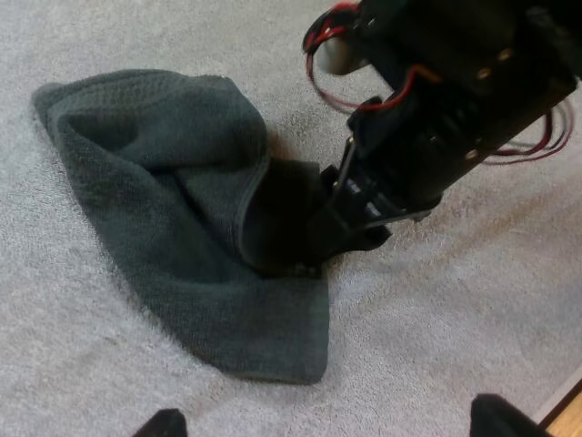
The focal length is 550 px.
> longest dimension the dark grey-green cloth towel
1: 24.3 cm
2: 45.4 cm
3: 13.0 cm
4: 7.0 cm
1
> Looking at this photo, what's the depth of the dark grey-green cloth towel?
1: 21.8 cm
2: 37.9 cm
2
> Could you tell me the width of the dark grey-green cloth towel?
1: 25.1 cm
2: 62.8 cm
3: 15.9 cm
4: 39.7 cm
3
